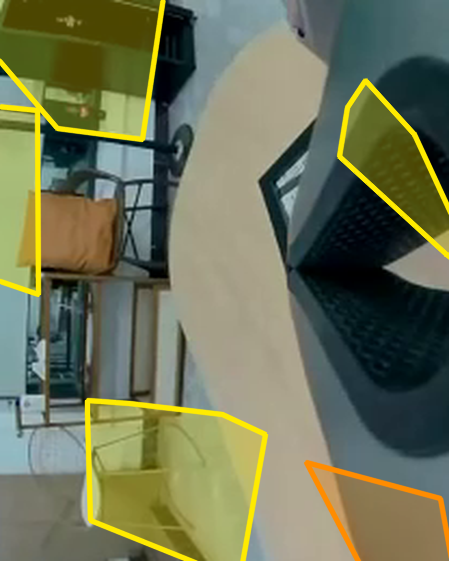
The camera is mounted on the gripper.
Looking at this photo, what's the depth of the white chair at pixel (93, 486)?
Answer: About 121 centimeters
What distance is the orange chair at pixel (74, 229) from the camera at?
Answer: About 142 centimeters
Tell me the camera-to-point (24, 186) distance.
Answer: About 160 centimeters
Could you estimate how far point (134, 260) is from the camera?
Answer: About 147 centimeters
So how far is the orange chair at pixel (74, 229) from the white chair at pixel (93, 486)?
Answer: About 119 centimeters
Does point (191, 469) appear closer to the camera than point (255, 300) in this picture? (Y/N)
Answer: N
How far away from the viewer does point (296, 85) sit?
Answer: About 36 centimeters
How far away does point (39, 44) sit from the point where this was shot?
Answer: About 122 centimeters
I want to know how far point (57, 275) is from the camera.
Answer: About 125 centimeters
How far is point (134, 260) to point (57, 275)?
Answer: About 37 centimeters
